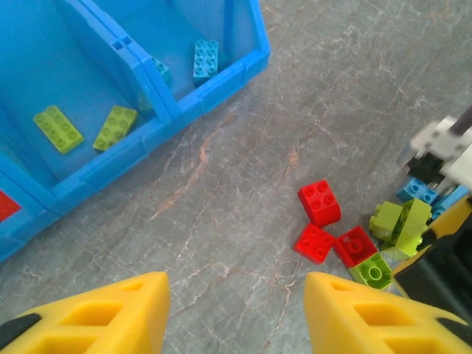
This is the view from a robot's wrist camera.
**Reading the scene right to left like a line of text, which comes first, the lime brick at x=53, y=123 or the glossy red lego at x=320, y=204?**
The glossy red lego.

**If the image is covered over from the bottom upward, is the lime brick at x=53, y=123 hidden before the glossy red lego at x=320, y=204?**
No.

**To slide the lime brick at x=53, y=123 away from the centre of the photo, which side of it should I push, right or left?**
Right.

**If the image were rotated by four quarter turns, would the glossy red lego at x=320, y=204 sit on the left or right?**
Right.

**Placing a thin print of this photo face up on a lightbox and looking down, which side would the bright-blue container at x=77, y=55 appear on: left or right?**
Left.

**Hooking the bright-blue container at x=77, y=55 and towing it leftward across the picture would take it which way, away from the centre or toward the centre?**
Away from the centre.

